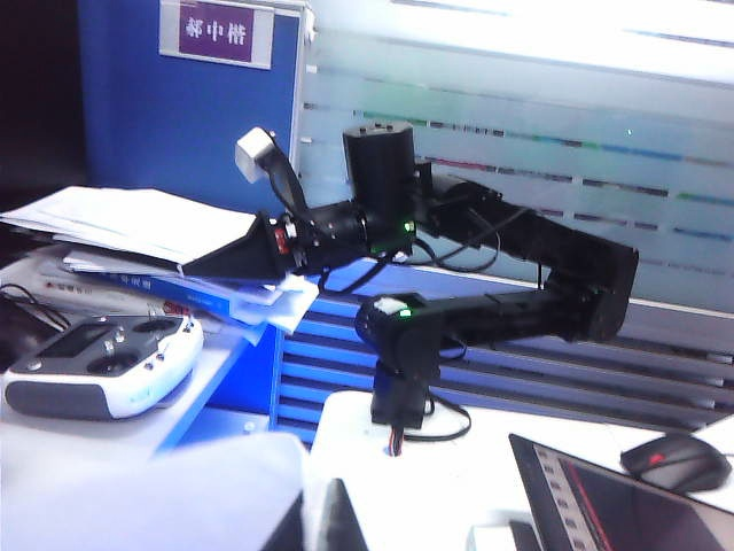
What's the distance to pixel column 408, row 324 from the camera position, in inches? Approx. 18.9 inches.
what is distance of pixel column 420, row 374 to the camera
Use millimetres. Approx. 508 millimetres.
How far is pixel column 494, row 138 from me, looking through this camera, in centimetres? Approx. 89.6 centimetres.
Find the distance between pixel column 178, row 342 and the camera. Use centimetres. Approx. 56.6 centimetres.
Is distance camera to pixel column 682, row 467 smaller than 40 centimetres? No.
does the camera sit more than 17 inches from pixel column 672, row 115 Yes.
